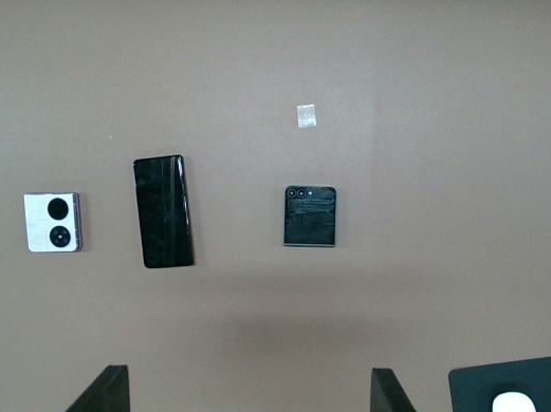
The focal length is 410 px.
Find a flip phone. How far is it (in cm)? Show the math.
Pixel: (311, 216)
Endpoints: (309, 186), (309, 246)
Span in the image = 246 − 186 = 60 px
Actual span ≈ 8.3 cm
Distance = focal length × actual span / span in the image = 410 × 8.3 / 60 = 56.7 cm
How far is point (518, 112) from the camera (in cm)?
53.9
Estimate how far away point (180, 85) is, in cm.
56.9
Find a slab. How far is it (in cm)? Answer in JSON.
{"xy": [164, 212], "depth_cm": 57.6}
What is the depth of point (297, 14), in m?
0.548
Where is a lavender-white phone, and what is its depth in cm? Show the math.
Pixel: (53, 222)
Endpoints: (51, 193), (51, 251)
Span in the image = 251 − 193 = 58 px
Actual span ≈ 8.4 cm
Distance = focal length × actual span / span in the image = 410 × 8.4 / 58 = 59.4 cm
